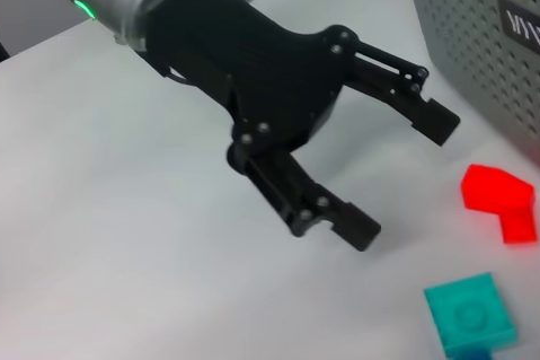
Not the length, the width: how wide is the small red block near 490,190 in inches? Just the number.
0.9
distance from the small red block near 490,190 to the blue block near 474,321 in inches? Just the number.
2.9
